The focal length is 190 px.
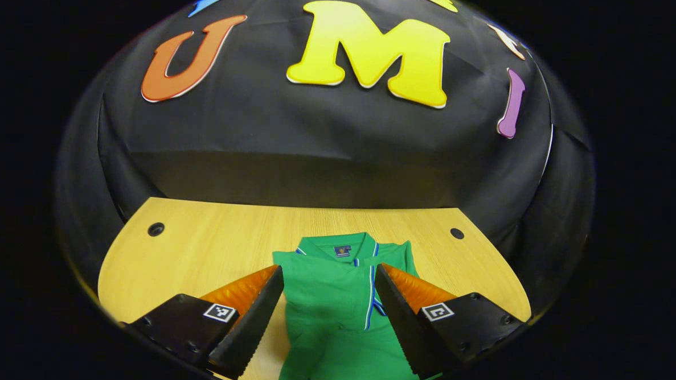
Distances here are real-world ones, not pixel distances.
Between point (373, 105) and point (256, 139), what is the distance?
0.25m

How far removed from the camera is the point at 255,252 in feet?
1.03

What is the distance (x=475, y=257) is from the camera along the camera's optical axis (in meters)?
0.35

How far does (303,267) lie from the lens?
0.30m

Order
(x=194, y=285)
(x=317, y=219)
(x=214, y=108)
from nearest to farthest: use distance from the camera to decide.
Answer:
1. (x=194, y=285)
2. (x=214, y=108)
3. (x=317, y=219)

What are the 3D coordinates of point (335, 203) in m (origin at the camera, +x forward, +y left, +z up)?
(0.470, 0.006, -0.039)

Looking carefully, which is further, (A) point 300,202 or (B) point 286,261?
(A) point 300,202

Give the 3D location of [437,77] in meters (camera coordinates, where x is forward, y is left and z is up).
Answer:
(0.293, -0.230, 0.297)

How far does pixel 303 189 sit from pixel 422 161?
30.7 centimetres

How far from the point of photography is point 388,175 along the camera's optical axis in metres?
0.43

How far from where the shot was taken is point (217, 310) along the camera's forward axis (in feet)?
0.18

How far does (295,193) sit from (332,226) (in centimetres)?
12.5

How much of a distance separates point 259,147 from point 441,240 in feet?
1.67

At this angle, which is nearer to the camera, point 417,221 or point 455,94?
point 455,94

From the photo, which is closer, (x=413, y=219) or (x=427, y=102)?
(x=427, y=102)

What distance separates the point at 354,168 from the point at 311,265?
25.0 centimetres

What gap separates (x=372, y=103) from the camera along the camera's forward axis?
0.33 m

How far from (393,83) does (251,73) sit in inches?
11.43

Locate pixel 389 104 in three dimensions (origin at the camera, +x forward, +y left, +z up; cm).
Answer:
(33.2, -10.8, 20.2)

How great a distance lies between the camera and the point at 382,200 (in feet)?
1.60

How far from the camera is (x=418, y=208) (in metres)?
0.53

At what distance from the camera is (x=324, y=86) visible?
11.80 inches

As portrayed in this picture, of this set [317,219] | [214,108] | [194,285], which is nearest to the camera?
[194,285]
